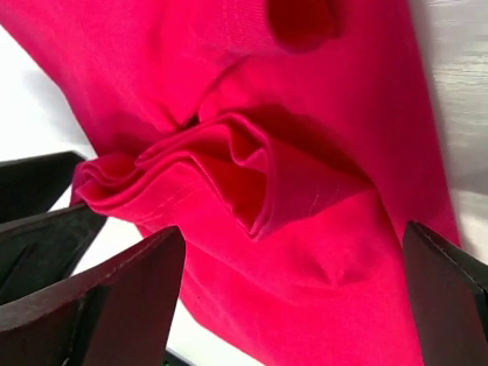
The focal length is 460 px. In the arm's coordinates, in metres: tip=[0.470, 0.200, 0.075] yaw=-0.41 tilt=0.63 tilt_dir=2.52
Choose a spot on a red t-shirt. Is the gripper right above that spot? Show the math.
Red t-shirt: pixel (167, 7)
Where the gripper would land: (334, 188)
Error right in the picture ≈ -0.070 m
Error up in the picture ≈ 0.050 m
Picture right, in the arm's axes = (cos(yaw), sin(yaw)) = (cos(-0.41), sin(-0.41)) = (0.917, -0.399)
Picture up, in the arm's axes = (-sin(yaw), cos(yaw)) = (0.399, 0.917)
Move = error right * picture right + error up * picture up = -0.070 * (0.917, -0.399) + 0.050 * (0.399, 0.917) = (-0.044, 0.074) m
Target = tip + move = (0.470, 0.200) + (-0.044, 0.074) = (0.426, 0.274) m
Length of the move = sqrt((-0.044)^2 + 0.074^2) = 0.086 m
Lined up (within 0.02 m)? 0.086 >= 0.02, so no
